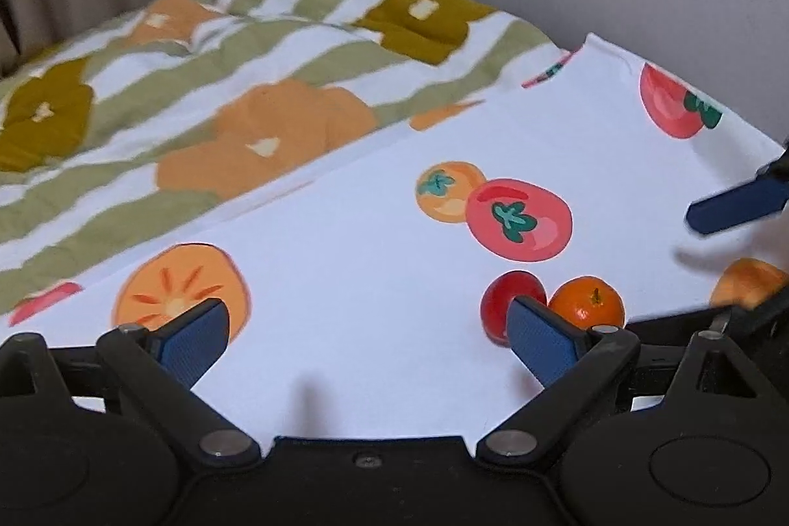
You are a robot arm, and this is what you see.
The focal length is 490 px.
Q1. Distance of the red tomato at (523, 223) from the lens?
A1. 26 centimeters.

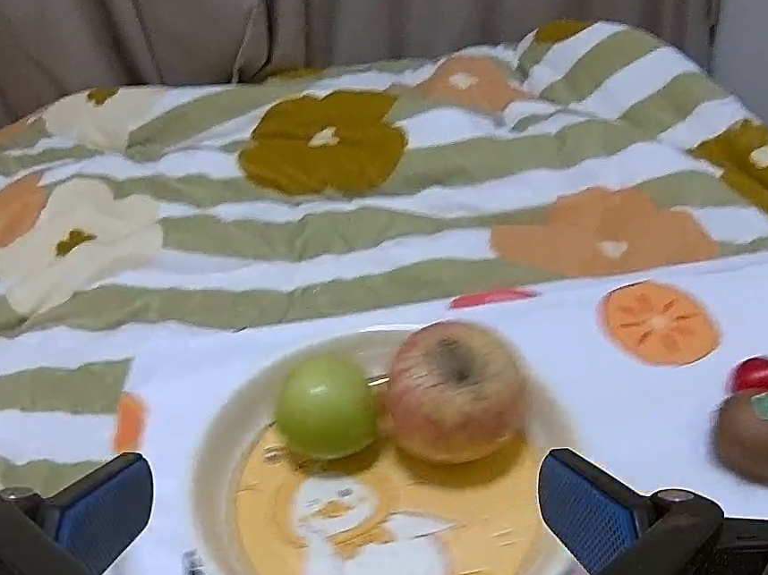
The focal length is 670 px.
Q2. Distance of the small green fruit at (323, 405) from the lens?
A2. 32 centimeters.

